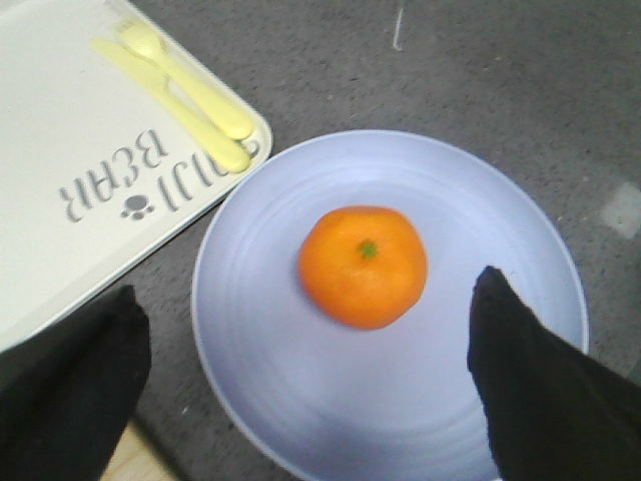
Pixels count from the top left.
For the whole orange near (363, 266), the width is 7.2 centimeters.
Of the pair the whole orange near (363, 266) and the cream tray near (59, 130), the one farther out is the cream tray.
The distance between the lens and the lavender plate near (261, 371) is 28.7 centimeters.
